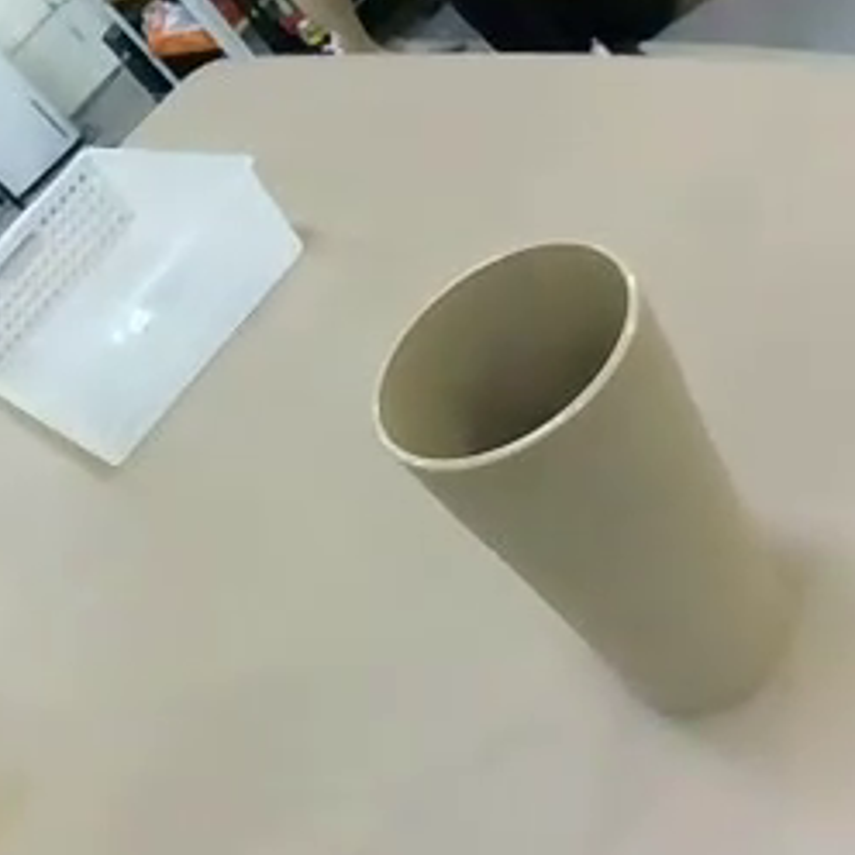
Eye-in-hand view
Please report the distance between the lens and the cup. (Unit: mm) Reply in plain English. 328 millimeters from the camera.
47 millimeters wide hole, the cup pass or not no
